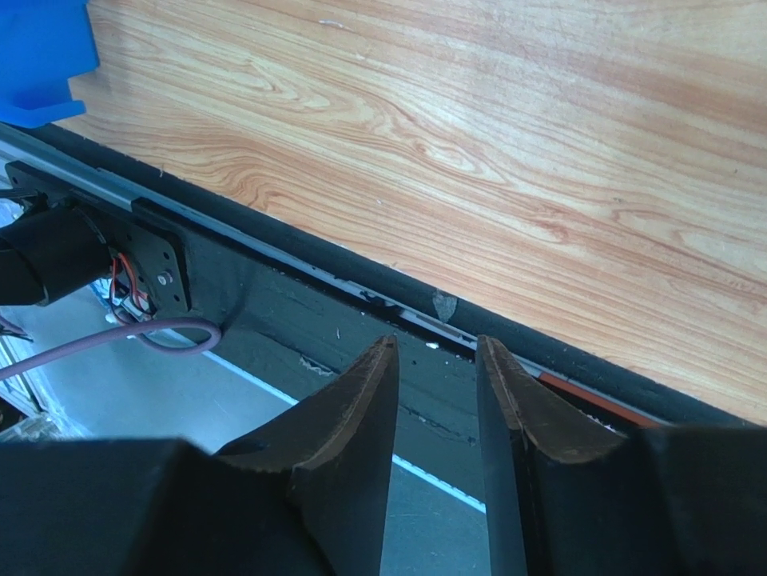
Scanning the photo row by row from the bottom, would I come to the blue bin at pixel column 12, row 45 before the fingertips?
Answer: no
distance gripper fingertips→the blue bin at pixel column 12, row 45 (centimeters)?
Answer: 29.3
